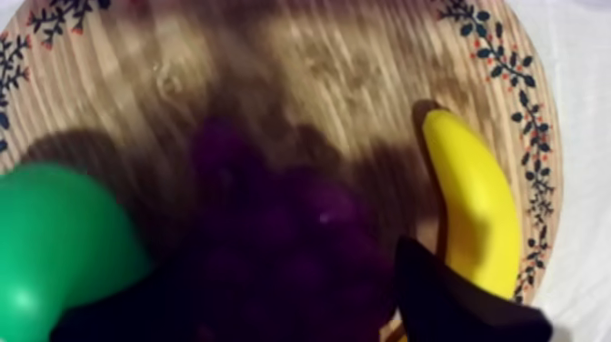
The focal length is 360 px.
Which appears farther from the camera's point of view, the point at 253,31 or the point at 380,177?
the point at 380,177

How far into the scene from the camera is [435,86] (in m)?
0.14

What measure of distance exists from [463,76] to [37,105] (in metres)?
0.17

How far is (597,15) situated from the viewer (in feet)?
0.51

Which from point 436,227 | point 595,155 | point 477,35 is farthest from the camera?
point 595,155

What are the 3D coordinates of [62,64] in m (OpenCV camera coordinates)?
(-0.092, -0.039, 0.100)

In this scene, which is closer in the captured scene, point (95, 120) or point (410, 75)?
point (95, 120)

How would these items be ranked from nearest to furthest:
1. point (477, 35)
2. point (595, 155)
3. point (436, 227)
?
point (477, 35)
point (436, 227)
point (595, 155)

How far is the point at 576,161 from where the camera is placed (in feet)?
0.58

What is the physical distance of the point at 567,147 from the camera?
17.1 cm

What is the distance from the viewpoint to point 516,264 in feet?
0.43

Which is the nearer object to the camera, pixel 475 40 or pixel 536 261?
pixel 475 40

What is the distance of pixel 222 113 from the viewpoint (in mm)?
122

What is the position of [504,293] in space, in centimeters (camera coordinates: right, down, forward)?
(8.3, 5.3, 13.3)

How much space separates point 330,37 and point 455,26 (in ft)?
0.18

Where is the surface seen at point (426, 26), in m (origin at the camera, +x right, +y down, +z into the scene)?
(0.044, -0.058, 0.127)

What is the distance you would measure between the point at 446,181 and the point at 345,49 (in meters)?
0.06

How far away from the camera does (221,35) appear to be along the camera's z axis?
115mm

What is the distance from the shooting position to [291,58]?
122 mm

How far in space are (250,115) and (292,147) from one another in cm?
2.0

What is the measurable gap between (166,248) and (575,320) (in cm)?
32.0

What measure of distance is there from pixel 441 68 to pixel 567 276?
0.631 feet

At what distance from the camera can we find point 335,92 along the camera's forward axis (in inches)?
5.08
